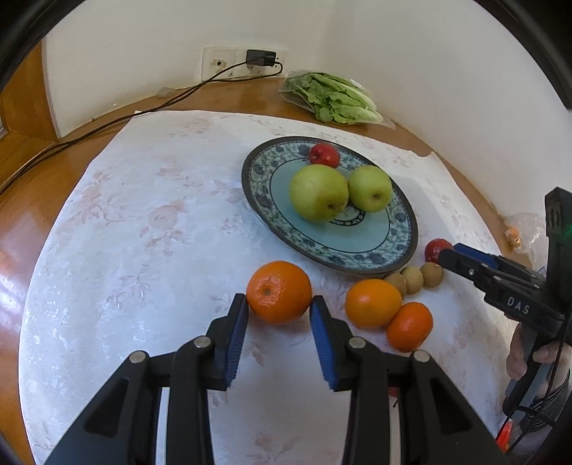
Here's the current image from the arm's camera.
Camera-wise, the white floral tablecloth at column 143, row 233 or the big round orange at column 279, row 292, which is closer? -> big round orange
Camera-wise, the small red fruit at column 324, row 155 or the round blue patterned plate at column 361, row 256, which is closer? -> round blue patterned plate
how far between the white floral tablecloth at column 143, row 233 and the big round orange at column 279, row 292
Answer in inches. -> 4.4
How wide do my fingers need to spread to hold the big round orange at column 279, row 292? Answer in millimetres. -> 34
